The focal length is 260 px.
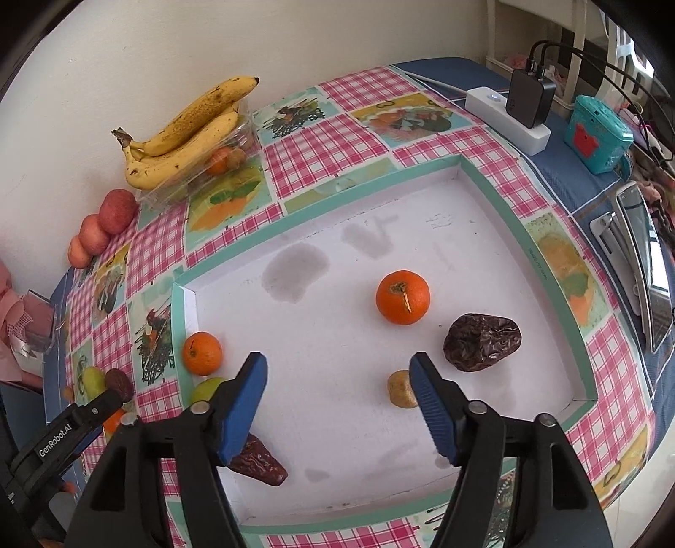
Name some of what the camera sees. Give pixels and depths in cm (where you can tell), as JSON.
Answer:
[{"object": "power strip", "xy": [500, 122], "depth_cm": 21.1}, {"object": "small yellow-brown fruit", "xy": [401, 389], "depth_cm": 14.3}, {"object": "dark wrinkled fruit", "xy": [481, 342], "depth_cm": 13.0}, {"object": "dark date", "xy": [257, 461], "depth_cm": 14.5}, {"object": "teal box", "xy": [598, 135]}, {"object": "tablet", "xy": [645, 269]}]

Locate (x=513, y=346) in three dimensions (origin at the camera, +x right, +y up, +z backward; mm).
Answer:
(113, -36, -135)

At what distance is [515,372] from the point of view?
145mm

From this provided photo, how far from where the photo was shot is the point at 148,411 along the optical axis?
0.20 metres

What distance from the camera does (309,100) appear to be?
319 millimetres

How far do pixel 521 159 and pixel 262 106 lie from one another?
392 mm

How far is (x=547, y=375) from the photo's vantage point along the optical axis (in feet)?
0.45

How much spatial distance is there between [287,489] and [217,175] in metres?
0.35

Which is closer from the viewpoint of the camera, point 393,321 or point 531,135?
point 393,321

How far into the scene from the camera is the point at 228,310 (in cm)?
21.6

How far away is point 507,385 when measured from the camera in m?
0.14

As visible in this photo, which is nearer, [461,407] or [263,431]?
[461,407]

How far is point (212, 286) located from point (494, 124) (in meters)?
0.37

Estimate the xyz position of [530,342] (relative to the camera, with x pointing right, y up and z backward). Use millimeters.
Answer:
(142, -39, -149)

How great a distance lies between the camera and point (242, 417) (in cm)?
7.7

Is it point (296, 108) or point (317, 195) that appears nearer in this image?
point (317, 195)

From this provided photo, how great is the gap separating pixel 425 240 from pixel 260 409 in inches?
7.29

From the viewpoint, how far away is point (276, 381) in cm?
18.4
